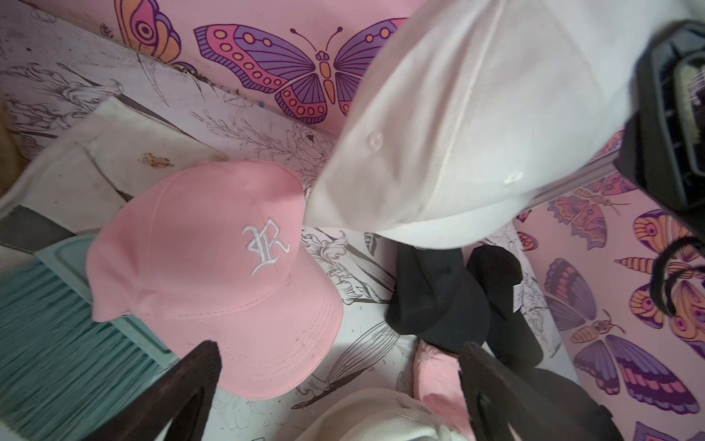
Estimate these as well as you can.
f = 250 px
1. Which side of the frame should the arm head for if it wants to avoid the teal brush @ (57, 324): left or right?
Right.
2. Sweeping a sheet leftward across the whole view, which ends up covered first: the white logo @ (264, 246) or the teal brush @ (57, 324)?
The white logo.
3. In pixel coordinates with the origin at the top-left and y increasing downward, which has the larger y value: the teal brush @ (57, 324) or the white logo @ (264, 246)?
The teal brush.
